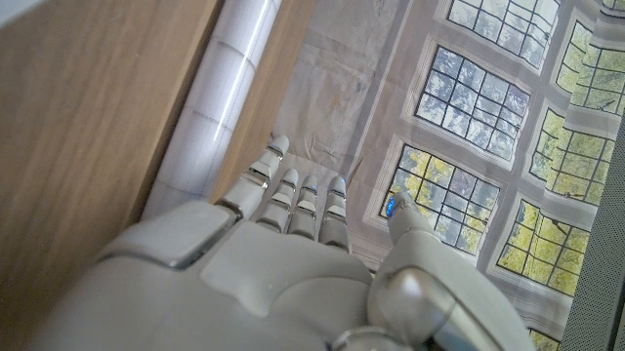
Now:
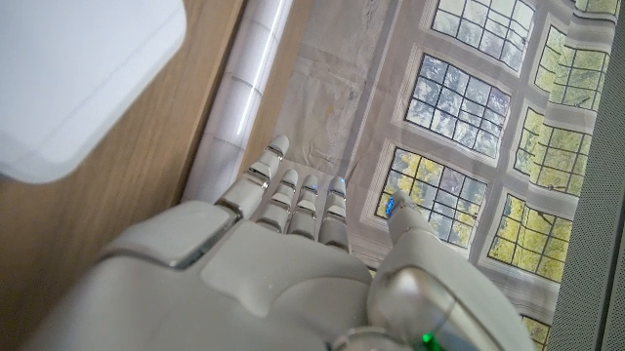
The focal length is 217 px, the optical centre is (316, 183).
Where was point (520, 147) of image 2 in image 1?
[538, 151]
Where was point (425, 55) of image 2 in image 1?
[439, 47]
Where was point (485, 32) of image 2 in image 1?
[505, 26]
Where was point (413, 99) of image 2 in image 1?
[425, 94]
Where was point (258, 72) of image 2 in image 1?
[251, 40]
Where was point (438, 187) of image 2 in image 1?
[448, 189]
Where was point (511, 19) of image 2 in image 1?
[533, 12]
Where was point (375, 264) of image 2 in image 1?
[376, 267]
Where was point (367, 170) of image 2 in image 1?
[372, 167]
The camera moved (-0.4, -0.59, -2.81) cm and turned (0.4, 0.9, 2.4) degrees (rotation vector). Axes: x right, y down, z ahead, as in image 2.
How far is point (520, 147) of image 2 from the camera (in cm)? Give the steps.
In image 1: (538, 151)
Lens distortion: small
Without the rotation = (538, 151) rotated by (-0.4, -0.9, -2.4) degrees = (529, 144)
Parallax in x = 529 - 520 = 9 px, too small to triangulate
Depth ≈ 58.0 cm
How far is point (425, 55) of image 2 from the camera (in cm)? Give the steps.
In image 1: (439, 47)
Lens distortion: small, but non-square pixels can throw off triangulation
Depth ≈ 53.8 cm
